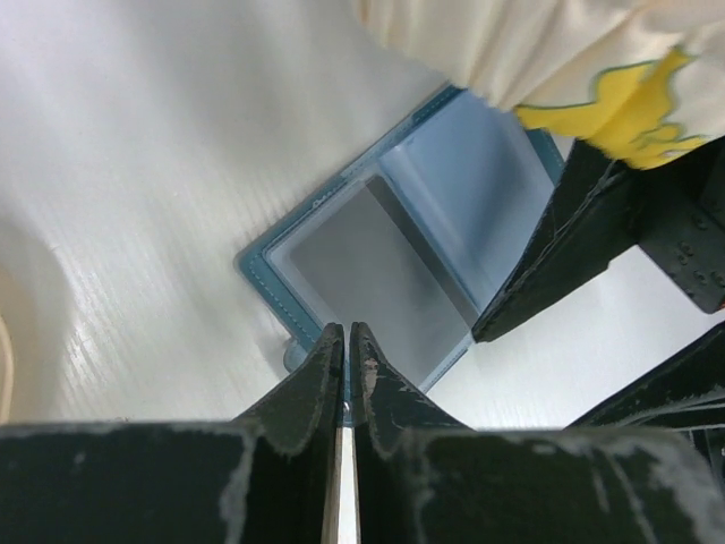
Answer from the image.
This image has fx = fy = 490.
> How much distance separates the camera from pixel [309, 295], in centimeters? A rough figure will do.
It's about 20 centimeters away.
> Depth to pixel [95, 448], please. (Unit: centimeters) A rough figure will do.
About 3 centimeters.
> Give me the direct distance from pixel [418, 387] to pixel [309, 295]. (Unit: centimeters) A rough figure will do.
7 centimeters
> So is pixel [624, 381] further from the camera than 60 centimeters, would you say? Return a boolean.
false
